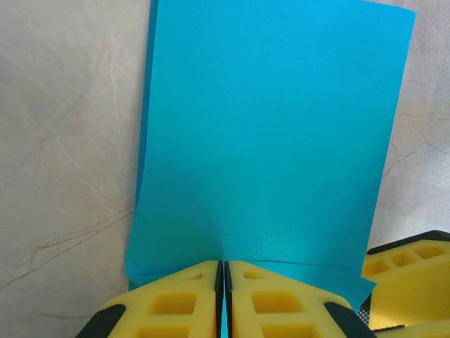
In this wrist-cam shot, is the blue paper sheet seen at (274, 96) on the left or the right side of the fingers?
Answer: Right
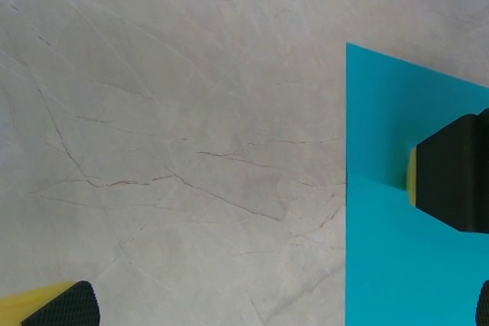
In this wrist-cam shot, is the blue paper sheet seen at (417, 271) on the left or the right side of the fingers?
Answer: Right
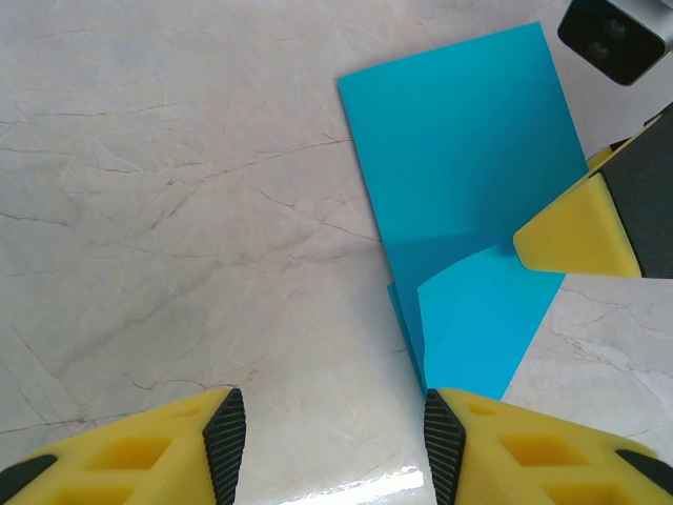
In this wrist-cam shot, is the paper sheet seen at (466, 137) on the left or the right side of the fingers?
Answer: Right
